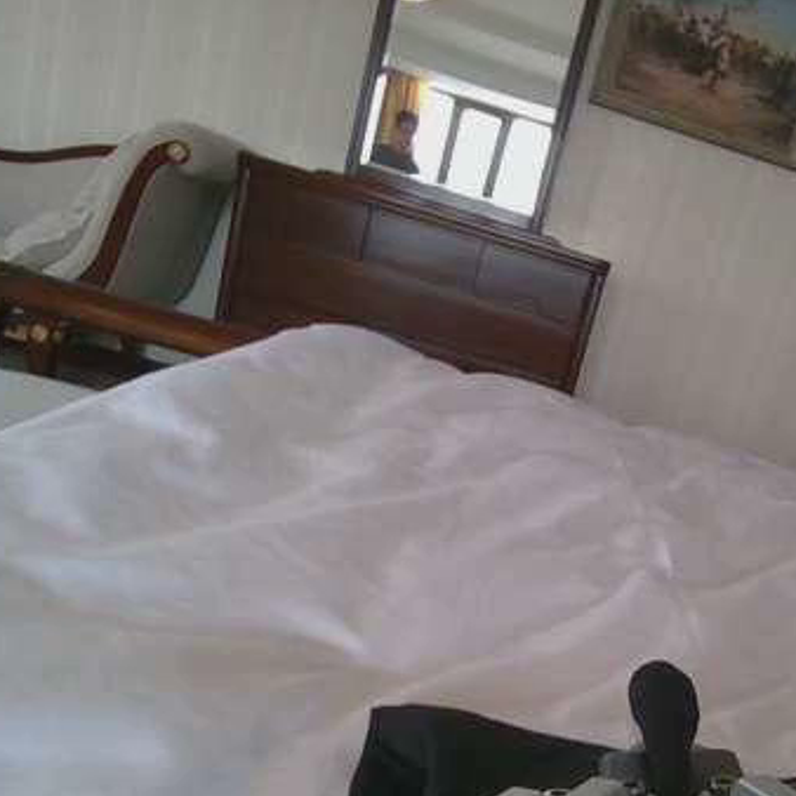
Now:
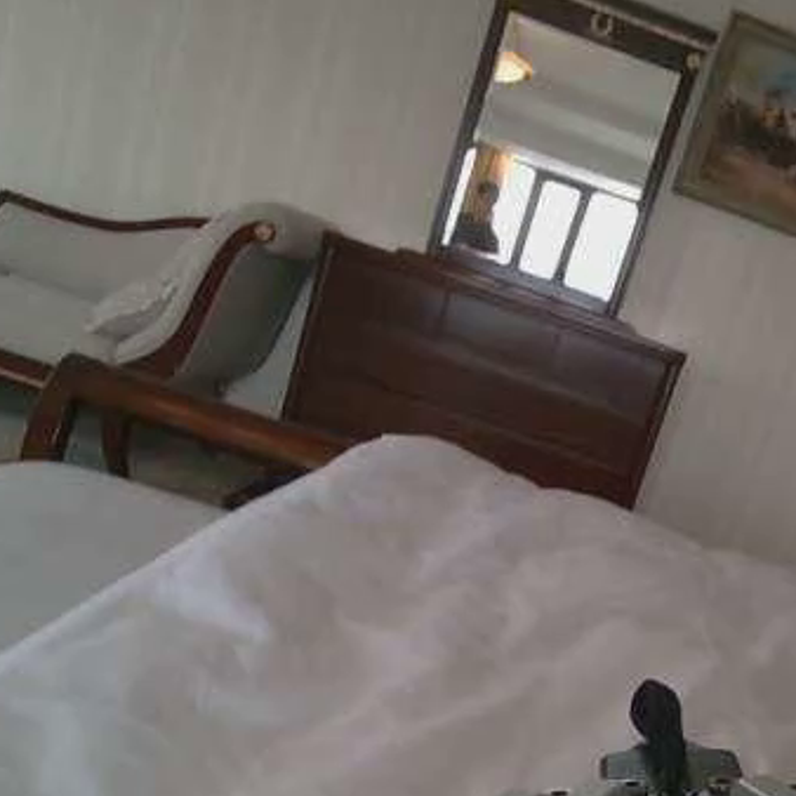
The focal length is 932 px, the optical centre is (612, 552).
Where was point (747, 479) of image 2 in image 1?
[679, 388]
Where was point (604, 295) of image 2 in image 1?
[528, 211]
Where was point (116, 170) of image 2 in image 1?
[15, 99]
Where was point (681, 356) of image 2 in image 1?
[606, 266]
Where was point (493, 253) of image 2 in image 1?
[414, 174]
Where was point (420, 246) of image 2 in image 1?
[338, 167]
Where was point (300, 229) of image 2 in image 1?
[214, 149]
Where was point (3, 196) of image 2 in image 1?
out of view
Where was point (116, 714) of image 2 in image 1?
[88, 477]
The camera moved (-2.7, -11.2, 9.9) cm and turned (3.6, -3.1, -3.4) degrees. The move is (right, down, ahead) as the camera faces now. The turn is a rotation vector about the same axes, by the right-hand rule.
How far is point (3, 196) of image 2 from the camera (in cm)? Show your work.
Match in image 1: out of view, so can't triangulate
Depth by eye ≈ 310.9 cm
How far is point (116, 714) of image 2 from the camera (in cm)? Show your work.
Match in image 1: (88, 477)
Lens distortion: small
With the camera's turn undone = (88, 477) rotated by (-3.6, 3.1, 3.4) degrees = (158, 509)
Shift in y = 509 − 714 = -205 px
Pixels from centre = 509 − 552 = -43 px
Depth = (focal length × move down − pixels from centre × move ahead) ÷ shift = (932 × (-11.2) − (-43) × 9.9) ÷ (-205) = (-10438.4 − (-425.7)) ÷ (-205) = -10012.7 ÷ (-205) = 48.8 cm
